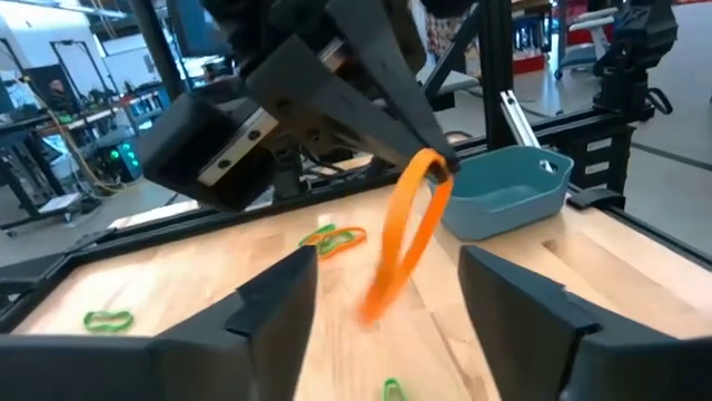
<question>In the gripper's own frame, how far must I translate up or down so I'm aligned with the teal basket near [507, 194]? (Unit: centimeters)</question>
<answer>9.6 down</answer>
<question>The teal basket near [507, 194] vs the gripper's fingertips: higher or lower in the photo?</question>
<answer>higher</answer>
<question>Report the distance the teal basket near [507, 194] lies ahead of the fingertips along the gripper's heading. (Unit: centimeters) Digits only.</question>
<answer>35.7</answer>
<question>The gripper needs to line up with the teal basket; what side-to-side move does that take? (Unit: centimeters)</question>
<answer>18.6 to the right</answer>
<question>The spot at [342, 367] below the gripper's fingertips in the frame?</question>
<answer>yes</answer>
